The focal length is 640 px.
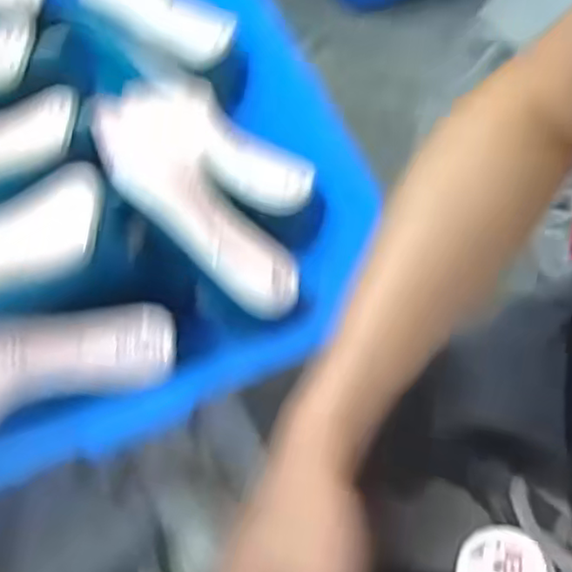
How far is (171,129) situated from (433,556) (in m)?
0.795

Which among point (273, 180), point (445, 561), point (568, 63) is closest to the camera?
point (568, 63)

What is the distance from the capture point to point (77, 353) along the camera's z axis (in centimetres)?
51.2

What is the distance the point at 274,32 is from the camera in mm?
620

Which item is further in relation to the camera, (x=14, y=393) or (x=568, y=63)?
(x=14, y=393)

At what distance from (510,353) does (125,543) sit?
38.1cm

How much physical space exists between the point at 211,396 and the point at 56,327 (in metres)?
0.139

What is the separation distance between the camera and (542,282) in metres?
0.517

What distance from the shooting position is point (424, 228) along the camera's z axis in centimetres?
36.3

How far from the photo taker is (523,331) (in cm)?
52.9

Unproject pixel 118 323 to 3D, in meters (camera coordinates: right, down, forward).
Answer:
(-0.139, 0.031, 0.522)

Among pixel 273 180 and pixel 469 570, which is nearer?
pixel 469 570

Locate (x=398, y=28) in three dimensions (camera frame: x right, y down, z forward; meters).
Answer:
(0.284, -0.656, 1.651)

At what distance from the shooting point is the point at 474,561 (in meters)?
0.354

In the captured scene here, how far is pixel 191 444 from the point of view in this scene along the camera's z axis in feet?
1.922

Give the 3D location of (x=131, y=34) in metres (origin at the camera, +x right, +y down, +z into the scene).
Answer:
(-0.162, -0.264, 0.664)

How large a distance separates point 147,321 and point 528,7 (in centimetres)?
174.9

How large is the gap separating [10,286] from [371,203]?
309 millimetres

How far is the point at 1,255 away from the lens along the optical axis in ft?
1.575

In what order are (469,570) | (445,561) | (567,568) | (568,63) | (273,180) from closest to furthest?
(568,63) → (469,570) → (567,568) → (273,180) → (445,561)

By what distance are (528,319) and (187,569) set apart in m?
0.351

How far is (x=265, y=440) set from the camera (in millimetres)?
606
